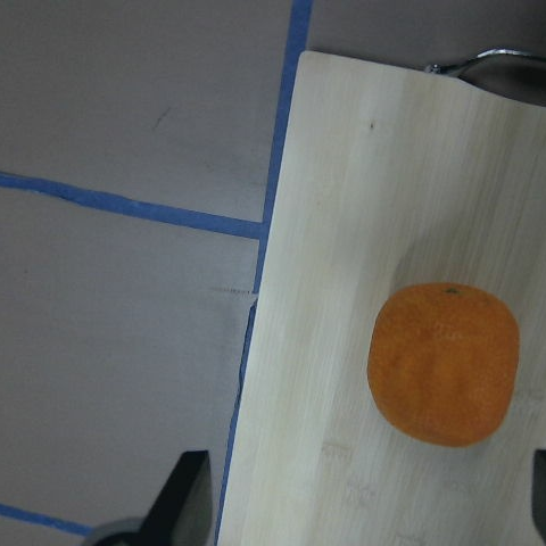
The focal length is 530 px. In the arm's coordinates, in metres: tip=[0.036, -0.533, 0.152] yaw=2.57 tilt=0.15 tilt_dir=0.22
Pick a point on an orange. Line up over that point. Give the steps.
Orange: pixel (445, 340)
Going straight down, the gripper lands at: (373, 354)
Offset right in the image ≈ 0.032 m
Offset up in the image ≈ 0.012 m
Image right, in the arm's axes = (cos(yaw), sin(yaw)) = (cos(2.57), sin(2.57)) = (-0.841, 0.541)
Image up, in the arm's axes = (-sin(yaw), cos(yaw)) = (-0.541, -0.841)
Move = offset right * image right + offset up * image up = 0.032 * (-0.841, 0.541) + 0.012 * (-0.541, -0.841) = (-0.033, 0.007) m
Target = tip + move = (0.036, -0.533) + (-0.033, 0.007) = (0.003, -0.526) m
Distance to move = sqrt((-0.033)^2 + 0.007^2) = 0.034 m
Already lined up (within 0.02 m)? 0.034 >= 0.02, so no
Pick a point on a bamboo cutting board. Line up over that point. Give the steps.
Bamboo cutting board: pixel (420, 176)
Going straight down, the gripper lands at: (373, 354)
Offset right in the image ≈ 0.025 m
Offset up in the image ≈ 0.080 m
Image right, in the arm's axes = (cos(yaw), sin(yaw)) = (cos(2.57), sin(2.57)) = (-0.841, 0.541)
Image up, in the arm's axes = (-sin(yaw), cos(yaw)) = (-0.541, -0.841)
Move = offset right * image right + offset up * image up = 0.025 * (-0.841, 0.541) + 0.080 * (-0.541, -0.841) = (-0.064, -0.054) m
Target = tip + move = (0.036, -0.533) + (-0.064, -0.054) = (-0.028, -0.587) m
Distance to move = sqrt((-0.064)^2 + (-0.054)^2) = 0.084 m
Already lined up (within 0.02 m)? 0.084 >= 0.02, so no
